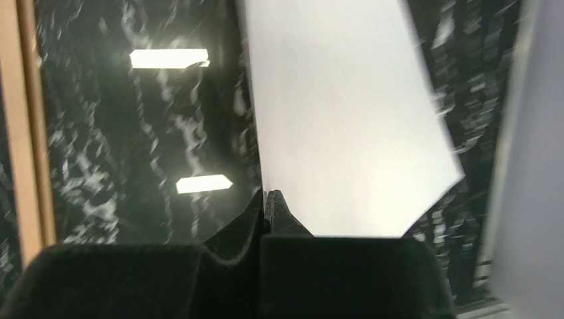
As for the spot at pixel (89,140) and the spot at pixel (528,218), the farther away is the spot at pixel (528,218).
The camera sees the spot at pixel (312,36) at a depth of 29.0 centimetres.
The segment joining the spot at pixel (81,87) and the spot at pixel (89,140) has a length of 4.9 centimetres.
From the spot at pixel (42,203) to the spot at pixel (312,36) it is 30.6 centimetres.
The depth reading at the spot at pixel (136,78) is 26.4 centimetres.
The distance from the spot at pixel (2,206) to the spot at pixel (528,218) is 63.0 centimetres.
